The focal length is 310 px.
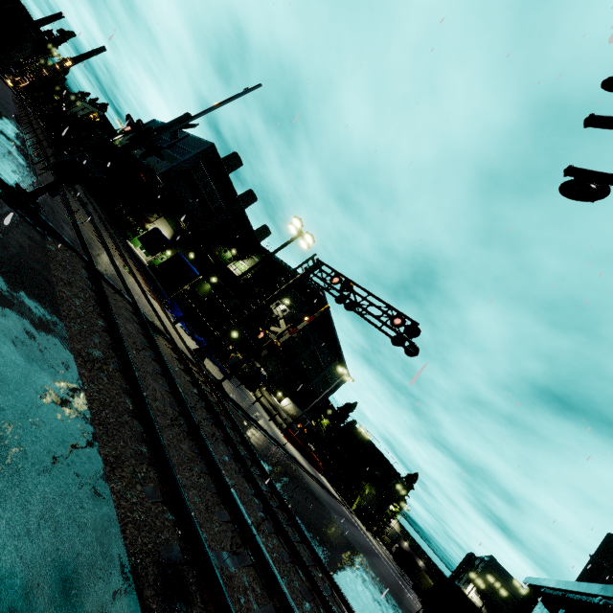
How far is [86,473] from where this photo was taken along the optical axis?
3441 mm

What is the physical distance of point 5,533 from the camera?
7.44 feet

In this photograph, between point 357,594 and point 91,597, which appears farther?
point 357,594

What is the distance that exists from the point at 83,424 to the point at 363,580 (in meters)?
17.3

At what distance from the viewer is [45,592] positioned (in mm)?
2227

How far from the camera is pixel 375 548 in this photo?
153 ft

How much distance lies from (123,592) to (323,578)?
7.83m

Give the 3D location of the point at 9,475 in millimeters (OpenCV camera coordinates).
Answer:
(-2532, 1439, 2609)

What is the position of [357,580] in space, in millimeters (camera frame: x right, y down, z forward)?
(2291, 12269, 13703)

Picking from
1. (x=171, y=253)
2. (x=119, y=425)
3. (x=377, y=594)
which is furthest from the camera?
(x=171, y=253)

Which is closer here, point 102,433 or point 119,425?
point 102,433

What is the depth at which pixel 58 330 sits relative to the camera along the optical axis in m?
5.25

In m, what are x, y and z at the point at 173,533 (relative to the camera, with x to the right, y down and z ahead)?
(-1.67, 2.87, 3.87)

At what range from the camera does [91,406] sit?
4469 millimetres

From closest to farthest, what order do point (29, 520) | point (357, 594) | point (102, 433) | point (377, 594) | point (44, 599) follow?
point (44, 599)
point (29, 520)
point (102, 433)
point (357, 594)
point (377, 594)

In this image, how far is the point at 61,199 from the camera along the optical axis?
13.4m

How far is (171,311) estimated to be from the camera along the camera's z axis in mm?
22094

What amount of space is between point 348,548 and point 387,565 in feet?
105

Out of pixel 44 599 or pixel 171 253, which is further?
pixel 171 253

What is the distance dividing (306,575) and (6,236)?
9584 millimetres

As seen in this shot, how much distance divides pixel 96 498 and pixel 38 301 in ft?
12.6

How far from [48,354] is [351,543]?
24542 millimetres

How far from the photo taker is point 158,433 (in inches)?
197
